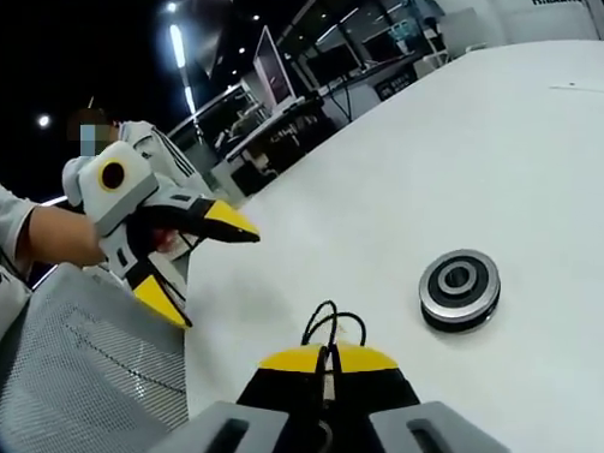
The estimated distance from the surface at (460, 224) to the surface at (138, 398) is 31 cm.
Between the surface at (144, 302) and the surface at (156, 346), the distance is 14 cm.
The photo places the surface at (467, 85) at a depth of 37 cm.
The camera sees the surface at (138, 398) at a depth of 16 cm.
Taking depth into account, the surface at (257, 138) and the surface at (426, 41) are 213 cm apart.
